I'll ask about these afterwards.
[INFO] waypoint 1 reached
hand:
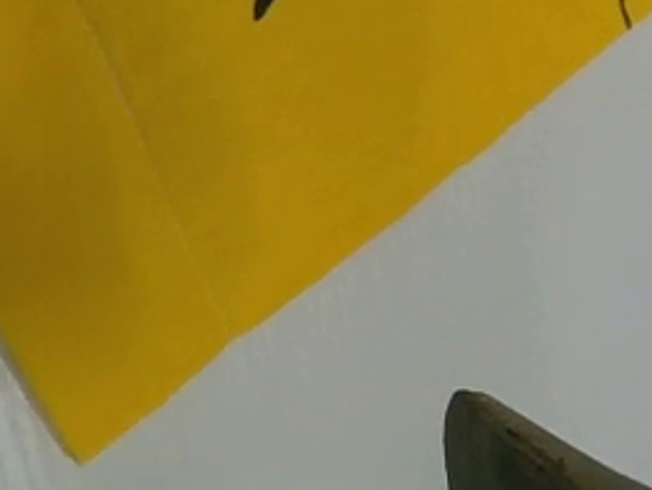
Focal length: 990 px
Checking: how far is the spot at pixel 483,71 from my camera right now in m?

0.227 meters.

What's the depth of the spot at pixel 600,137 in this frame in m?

0.264 meters.

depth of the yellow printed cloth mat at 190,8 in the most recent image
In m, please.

0.172 meters.

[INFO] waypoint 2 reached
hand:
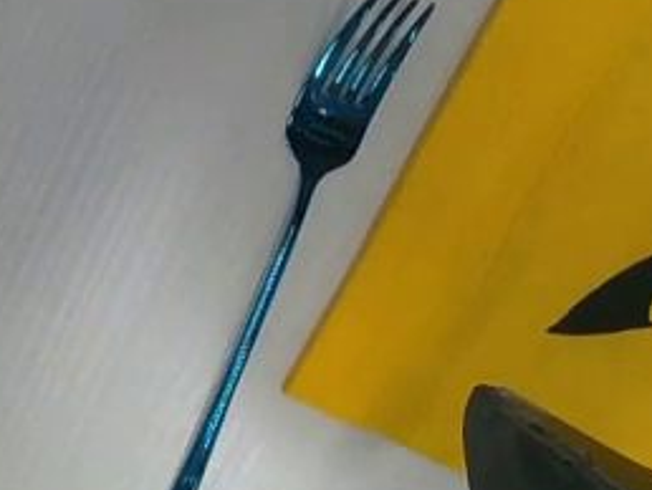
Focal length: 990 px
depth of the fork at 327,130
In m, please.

0.295 meters.

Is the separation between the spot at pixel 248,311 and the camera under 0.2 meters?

No.

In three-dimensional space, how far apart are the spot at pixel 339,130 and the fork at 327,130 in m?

0.004 meters.

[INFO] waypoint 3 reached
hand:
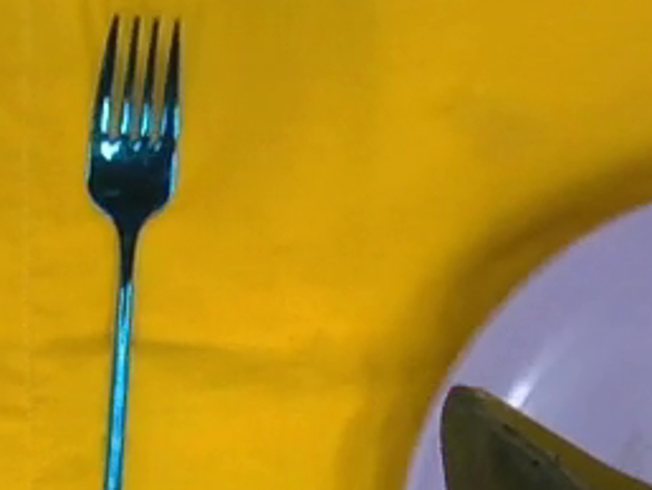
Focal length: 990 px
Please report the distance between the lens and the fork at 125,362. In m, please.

0.269 meters.

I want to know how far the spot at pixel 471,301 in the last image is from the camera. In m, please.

0.289 meters.

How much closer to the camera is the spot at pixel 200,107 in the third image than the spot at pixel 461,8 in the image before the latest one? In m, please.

0.039 meters.

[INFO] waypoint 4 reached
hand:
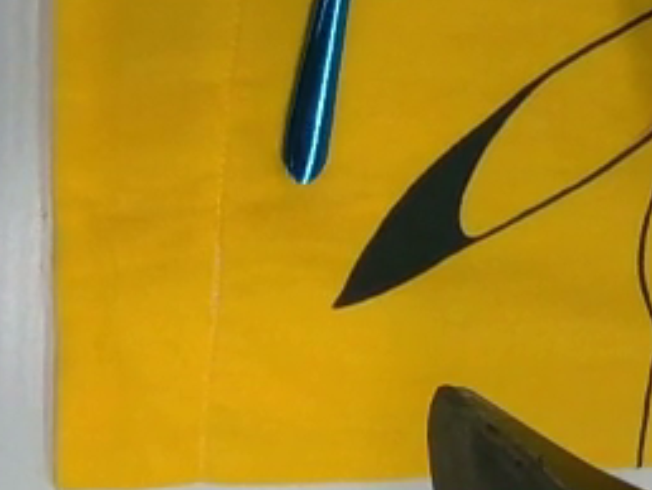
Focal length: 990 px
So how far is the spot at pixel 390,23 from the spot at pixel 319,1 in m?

0.019 meters.

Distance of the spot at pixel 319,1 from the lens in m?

0.231 meters.

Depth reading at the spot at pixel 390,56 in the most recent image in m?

0.241 meters.

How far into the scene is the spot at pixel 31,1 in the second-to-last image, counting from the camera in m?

0.243 meters.

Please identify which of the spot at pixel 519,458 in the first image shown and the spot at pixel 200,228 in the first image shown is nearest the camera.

The spot at pixel 519,458 in the first image shown.

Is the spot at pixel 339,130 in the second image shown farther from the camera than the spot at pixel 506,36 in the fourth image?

Yes.

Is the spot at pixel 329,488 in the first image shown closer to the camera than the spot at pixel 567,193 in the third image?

Yes.

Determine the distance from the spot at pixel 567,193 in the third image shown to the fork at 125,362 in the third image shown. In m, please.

0.132 meters.

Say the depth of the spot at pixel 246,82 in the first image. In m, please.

0.184 meters.

